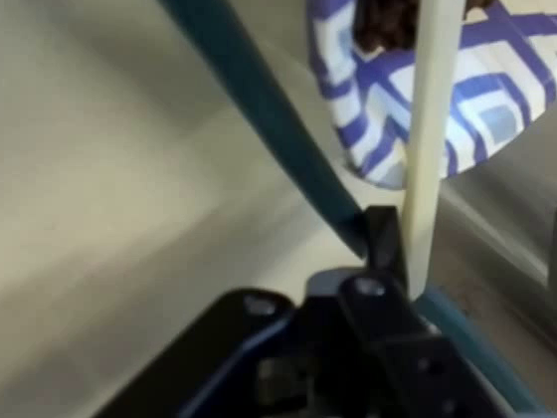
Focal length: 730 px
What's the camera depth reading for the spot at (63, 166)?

14.5 cm.

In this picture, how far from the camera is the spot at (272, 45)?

16.5 cm.

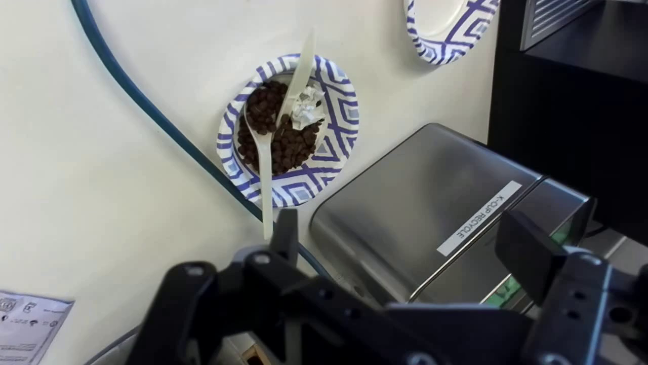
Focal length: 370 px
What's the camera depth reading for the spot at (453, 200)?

40.5 cm.

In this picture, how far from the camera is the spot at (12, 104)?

24.8 cm.

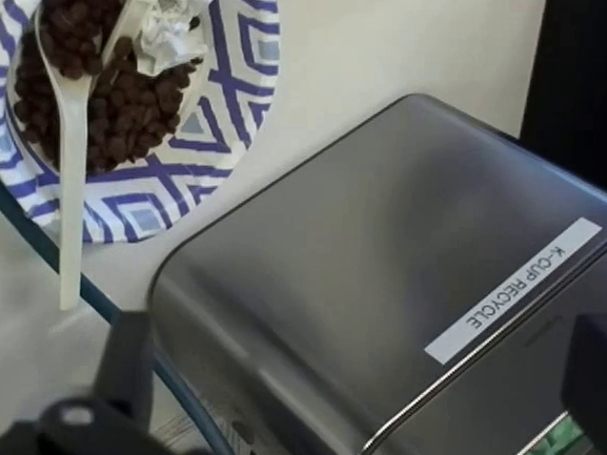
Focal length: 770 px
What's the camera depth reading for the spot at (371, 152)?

47.6 cm.

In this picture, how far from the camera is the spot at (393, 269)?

41.2 cm.

